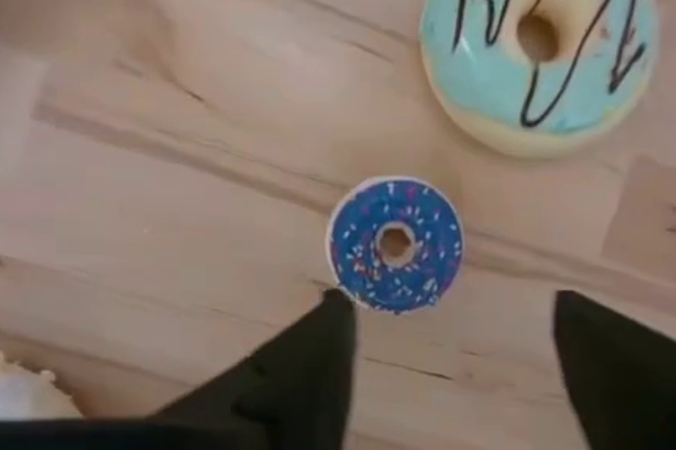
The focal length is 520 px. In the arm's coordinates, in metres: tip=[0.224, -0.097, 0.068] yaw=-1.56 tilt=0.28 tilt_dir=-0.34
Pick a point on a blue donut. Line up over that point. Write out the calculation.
Blue donut: at (397, 203)
Going straight down, the gripper lands at: (419, 261)
Gap right in the picture ≈ -0.008 m
Gap up in the picture ≈ 0.020 m
Picture right, in the arm's axes = (cos(yaw), sin(yaw)) = (cos(-1.56), sin(-1.56)) = (0.011, -1.000)
Picture up, in the arm's axes = (-sin(yaw), cos(yaw)) = (1.000, 0.011)
Move = gap right × picture right + gap up × picture up = -0.008 × (0.011, -1.000) + 0.020 × (1.000, 0.011) = (0.020, 0.008) m
New position = tip + move = (0.224, -0.097) + (0.020, 0.008) = (0.244, -0.089) m
Length of the move = √(0.020² + 0.008²) = 0.022 m
Lined up before moving (within 0.02 m)? 0.022 ≥ 0.02, so no
